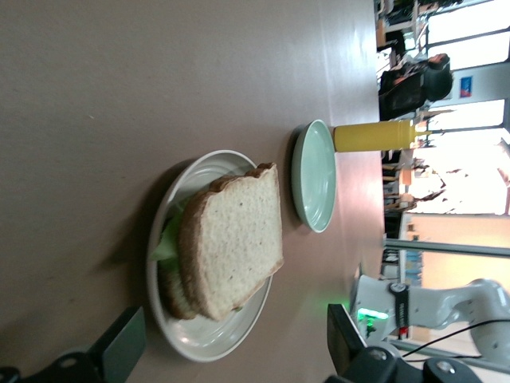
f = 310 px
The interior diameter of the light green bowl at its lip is 20 centimetres.
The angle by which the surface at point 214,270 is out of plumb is 88 deg.
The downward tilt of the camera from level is 29 deg.
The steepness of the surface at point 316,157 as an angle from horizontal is 8 deg.
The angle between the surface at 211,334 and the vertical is 70 deg.
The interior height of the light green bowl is 2 centimetres.
